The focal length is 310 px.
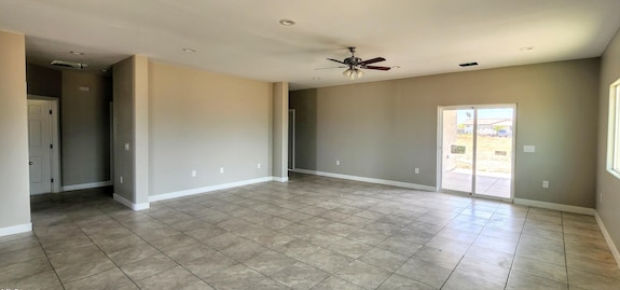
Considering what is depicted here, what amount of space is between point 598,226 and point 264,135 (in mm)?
6748

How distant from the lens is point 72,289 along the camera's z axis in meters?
2.72

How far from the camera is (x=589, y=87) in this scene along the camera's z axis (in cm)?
515

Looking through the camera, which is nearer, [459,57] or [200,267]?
[200,267]

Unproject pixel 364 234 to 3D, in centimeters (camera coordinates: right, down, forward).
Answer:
(75, 122, 417)

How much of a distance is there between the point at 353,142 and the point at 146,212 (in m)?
5.23

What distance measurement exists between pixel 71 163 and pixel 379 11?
7.30 meters

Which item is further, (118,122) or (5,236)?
(118,122)

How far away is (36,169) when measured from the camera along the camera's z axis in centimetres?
634

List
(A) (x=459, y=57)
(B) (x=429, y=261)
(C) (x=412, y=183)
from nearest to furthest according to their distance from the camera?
(B) (x=429, y=261)
(A) (x=459, y=57)
(C) (x=412, y=183)

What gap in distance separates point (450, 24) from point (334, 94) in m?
5.24

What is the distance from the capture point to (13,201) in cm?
405

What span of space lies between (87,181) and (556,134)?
977 cm

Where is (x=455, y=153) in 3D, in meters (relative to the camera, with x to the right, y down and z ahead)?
(3.21, 0.19, 6.75)

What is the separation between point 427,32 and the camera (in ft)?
12.7

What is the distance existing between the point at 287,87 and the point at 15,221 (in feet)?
19.2

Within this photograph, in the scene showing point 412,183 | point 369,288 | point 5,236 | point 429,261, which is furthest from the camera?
point 412,183

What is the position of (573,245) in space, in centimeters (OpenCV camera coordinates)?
(330, 126, 384)

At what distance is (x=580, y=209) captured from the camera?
208 inches

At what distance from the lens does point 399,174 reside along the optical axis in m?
7.51

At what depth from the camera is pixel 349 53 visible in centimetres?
492

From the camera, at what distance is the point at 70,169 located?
6821 millimetres

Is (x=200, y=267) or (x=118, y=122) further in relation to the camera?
(x=118, y=122)
